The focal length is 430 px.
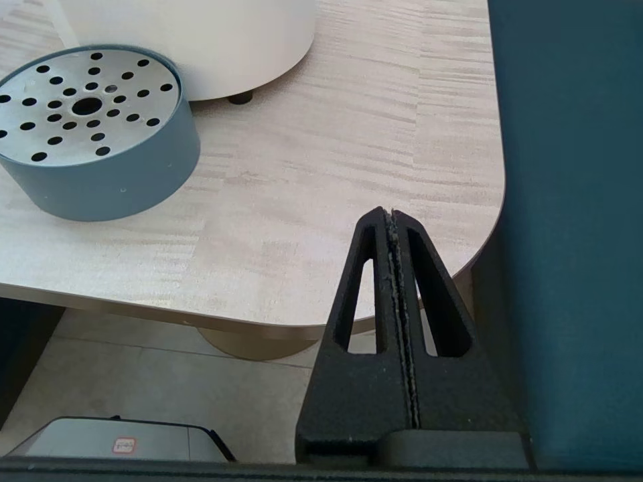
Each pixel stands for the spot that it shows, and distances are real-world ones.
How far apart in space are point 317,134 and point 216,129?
78mm

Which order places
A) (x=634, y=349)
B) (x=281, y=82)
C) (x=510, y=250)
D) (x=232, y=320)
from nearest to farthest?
(x=232, y=320) < (x=281, y=82) < (x=634, y=349) < (x=510, y=250)

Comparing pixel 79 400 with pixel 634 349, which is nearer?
pixel 634 349

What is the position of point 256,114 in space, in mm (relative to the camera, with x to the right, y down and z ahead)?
(-52, -101, 347)

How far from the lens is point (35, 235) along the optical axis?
0.281m

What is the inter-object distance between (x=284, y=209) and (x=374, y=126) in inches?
4.13

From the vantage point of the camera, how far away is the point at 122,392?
0.998m

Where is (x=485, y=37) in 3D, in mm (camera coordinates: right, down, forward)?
(160, -198, 409)

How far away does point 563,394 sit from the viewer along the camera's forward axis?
0.514 metres

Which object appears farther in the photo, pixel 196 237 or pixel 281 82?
pixel 281 82

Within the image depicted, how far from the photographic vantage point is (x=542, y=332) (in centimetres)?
56.1

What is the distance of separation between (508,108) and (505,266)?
0.345m

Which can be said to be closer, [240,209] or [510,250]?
[240,209]

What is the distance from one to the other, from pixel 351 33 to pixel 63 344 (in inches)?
40.23

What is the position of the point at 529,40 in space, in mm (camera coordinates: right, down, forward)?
(471, -455, 946)

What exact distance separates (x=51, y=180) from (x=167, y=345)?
88.2 cm

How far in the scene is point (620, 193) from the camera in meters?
0.688

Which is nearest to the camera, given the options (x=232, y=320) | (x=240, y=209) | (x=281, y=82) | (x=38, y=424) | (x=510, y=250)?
(x=232, y=320)

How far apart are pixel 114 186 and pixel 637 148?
2.825 feet

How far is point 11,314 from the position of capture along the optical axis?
95.4 cm

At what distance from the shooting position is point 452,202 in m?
0.295

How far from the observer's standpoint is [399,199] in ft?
0.971

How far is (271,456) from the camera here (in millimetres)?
912
